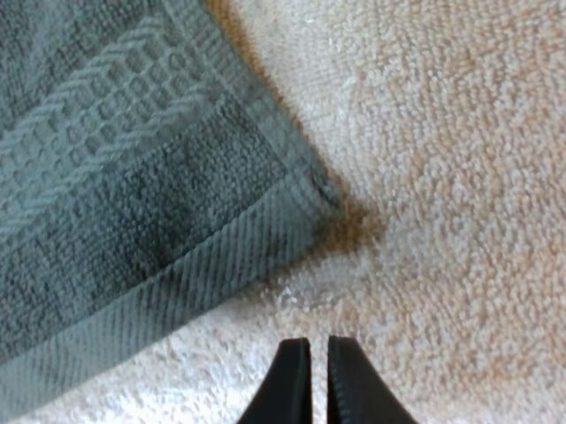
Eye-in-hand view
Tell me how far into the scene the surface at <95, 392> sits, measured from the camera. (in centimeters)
It's about 17.9cm away.
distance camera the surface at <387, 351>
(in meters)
0.162m, roughly.
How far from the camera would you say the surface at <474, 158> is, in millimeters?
It's 146mm away.
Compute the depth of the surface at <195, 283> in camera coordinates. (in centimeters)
The depth is 16.3cm.
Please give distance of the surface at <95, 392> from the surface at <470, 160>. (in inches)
I'd say 5.5in.
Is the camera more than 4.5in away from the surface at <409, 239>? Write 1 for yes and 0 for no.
1
